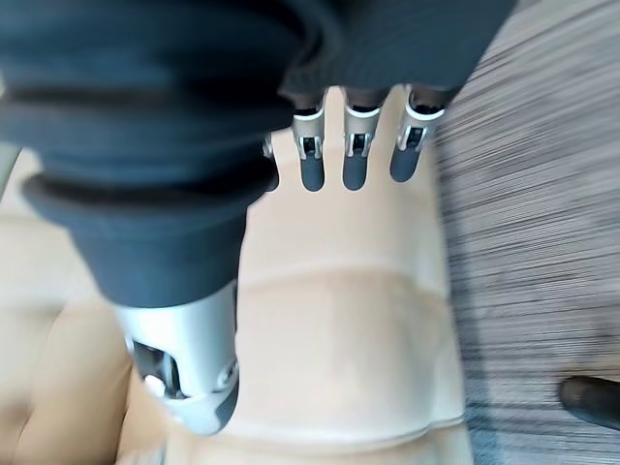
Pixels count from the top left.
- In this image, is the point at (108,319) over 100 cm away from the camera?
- nope
